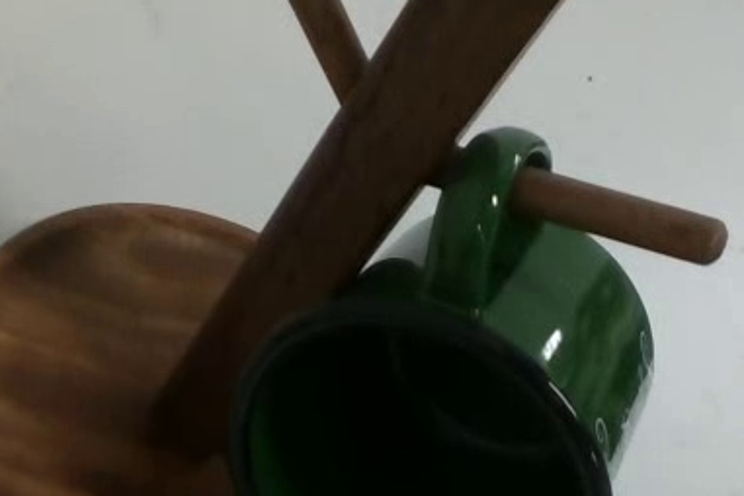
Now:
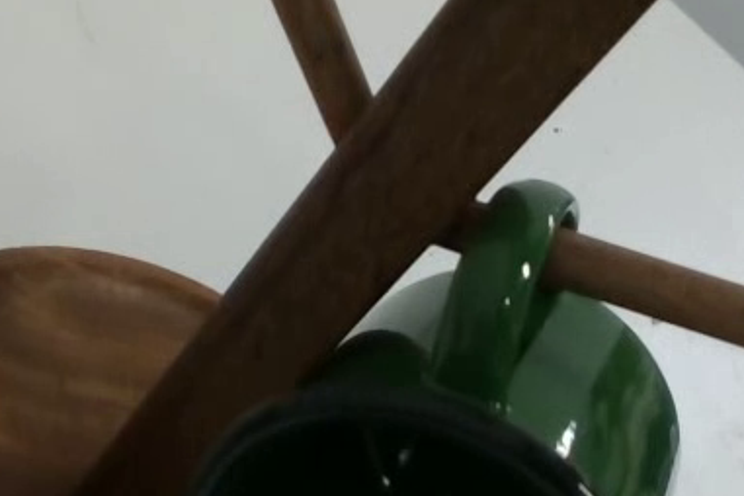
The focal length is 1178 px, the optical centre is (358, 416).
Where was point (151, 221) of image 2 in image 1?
[212, 178]
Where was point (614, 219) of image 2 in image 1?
[647, 161]
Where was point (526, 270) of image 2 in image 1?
[494, 201]
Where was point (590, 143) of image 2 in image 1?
[625, 89]
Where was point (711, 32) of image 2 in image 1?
out of view
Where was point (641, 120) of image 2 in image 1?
[678, 64]
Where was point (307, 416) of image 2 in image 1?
[328, 331]
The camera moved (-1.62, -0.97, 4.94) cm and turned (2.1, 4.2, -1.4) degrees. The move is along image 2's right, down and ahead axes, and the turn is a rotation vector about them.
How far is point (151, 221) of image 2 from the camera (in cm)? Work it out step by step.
Match in image 1: (212, 178)
Lens distortion: small
Corrected for the turn = (212, 178) rotated by (-2.1, -4.2, 1.4) degrees = (130, 216)
Disparity in x = 130 - 151 = -21 px
Pixels from centre = 130 - 358 = -228 px
Depth = (focal length · move right - pixels from centre · move ahead) / disparity = (1178 · (-1.62) - (-228) · 4.94) / (-21) = (-1908.36 - (-1126.32)) / (-21) = -782.04 / (-21) = 37.2 cm
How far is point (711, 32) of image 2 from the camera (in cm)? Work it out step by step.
Match in image 1: out of view, so can't triangulate
Depth ≈ 97.4 cm
